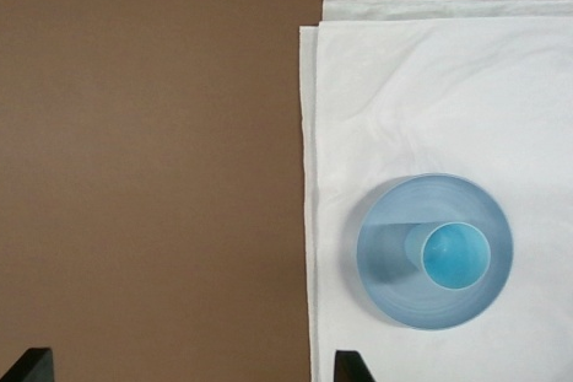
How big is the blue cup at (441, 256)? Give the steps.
Physical size ≈ 9.6 cm
Opposite edges: (406, 256), (490, 256)
Size in pixels = 490 - 406 = 84 px
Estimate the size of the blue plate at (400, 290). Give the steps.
Physical size ≈ 19.1 cm
Opposite edges: (357, 251), (512, 251)
Size in pixels = 512 - 357 = 155 px
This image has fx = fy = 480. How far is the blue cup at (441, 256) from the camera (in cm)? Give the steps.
Distance from the camera = focal length * physical size / size in pixels = 480 * 9.6 / 84 = 54.9 cm
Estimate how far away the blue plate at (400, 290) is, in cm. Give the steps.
Distance from the camera = focal length * physical size / size in pixels = 480 * 19.1 / 155 = 59.1 cm
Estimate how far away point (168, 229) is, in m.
0.615
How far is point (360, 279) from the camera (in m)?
0.613
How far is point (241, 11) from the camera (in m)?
0.593
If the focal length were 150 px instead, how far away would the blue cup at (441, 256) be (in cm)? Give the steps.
Distance from the camera = focal length * physical size / size in pixels = 150 * 9.6 / 84 = 17.1 cm
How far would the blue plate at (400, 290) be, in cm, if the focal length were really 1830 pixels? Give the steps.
Distance from the camera = focal length * physical size / size in pixels = 1830 * 19.1 / 155 = 225.5 cm
